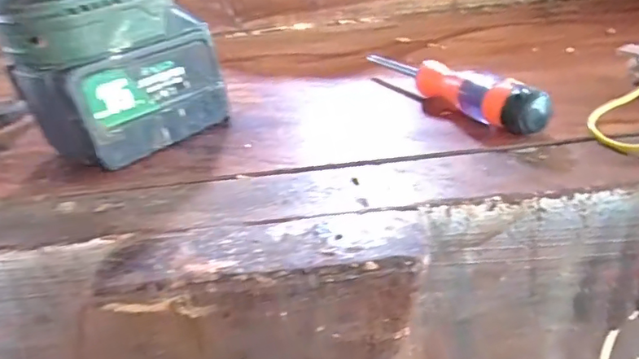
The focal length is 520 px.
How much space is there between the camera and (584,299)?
0.28 meters

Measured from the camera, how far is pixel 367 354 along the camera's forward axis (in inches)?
9.76

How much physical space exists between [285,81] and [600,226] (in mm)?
296

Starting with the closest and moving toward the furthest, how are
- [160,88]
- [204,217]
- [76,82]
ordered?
1. [204,217]
2. [76,82]
3. [160,88]

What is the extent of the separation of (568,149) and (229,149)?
0.703ft

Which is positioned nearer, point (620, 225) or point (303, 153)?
point (620, 225)

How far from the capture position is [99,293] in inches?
9.83

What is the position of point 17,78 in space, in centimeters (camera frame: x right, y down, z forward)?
(-17.8, -6.0, 34.9)

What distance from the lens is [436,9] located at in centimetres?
60.5

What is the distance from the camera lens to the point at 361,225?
257mm

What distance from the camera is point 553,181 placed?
0.25 meters

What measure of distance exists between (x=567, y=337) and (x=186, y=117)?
29.0 centimetres

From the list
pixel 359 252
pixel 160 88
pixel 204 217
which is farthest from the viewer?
pixel 160 88

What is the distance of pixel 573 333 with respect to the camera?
0.29 metres

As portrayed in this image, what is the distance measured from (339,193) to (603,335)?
0.605ft

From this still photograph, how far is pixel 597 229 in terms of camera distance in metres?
0.26

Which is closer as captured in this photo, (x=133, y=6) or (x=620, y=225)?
(x=620, y=225)

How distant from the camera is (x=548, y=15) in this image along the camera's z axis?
53.8cm

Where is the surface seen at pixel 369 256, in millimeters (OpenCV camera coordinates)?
(23, 35, 234)

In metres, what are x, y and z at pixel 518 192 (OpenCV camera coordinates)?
(0.101, 0.007, 0.251)

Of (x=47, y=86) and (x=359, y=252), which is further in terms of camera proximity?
(x=47, y=86)

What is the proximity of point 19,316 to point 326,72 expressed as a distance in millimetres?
288

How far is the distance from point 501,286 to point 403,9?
42.0 cm
